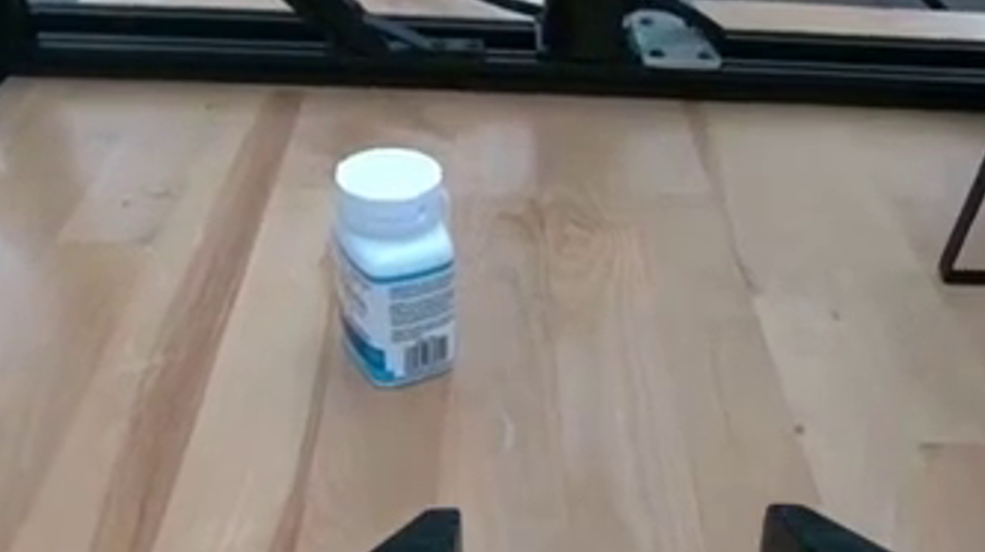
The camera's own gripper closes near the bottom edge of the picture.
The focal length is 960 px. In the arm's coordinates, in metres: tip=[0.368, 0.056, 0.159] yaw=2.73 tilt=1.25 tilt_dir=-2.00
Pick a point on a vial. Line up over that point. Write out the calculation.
Vial: at (390, 206)
Where the gripper would land: below the image
Offset right in the image ≈ -0.055 m
Offset up in the image ≈ 0.238 m
Image right, in the arm's axes = (cos(yaw), sin(yaw)) = (cos(2.73), sin(2.73)) = (-0.916, 0.400)
Image up, in the arm's axes = (-sin(yaw), cos(yaw)) = (-0.400, -0.916)
Move = offset right × image right + offset up × image up = -0.055 × (-0.916, 0.400) + 0.238 × (-0.400, -0.916) = (-0.045, -0.240) m
Goal = tip + move = (0.368, 0.056) + (-0.045, -0.240) = (0.323, -0.184) m
Length of the move = √((-0.045)² + (-0.240)²) = 0.244 m
Lined up before moving (within 0.02 m)? 0.244 ≥ 0.02, so no
